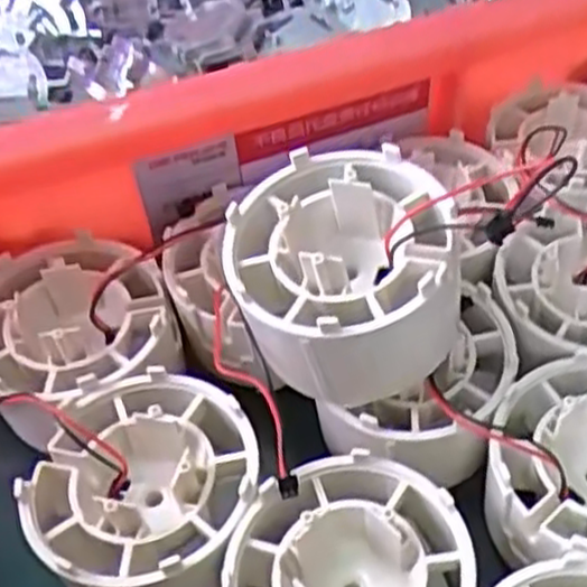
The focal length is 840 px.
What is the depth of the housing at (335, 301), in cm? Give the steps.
Edges: (344, 149), (344, 408)
Actual size ~ 6.0 cm
Apparent size = 408 - 149 = 259 px
Distance = focal length * actual size / apparent size = 840 * 6.0 / 259 = 19.5 cm
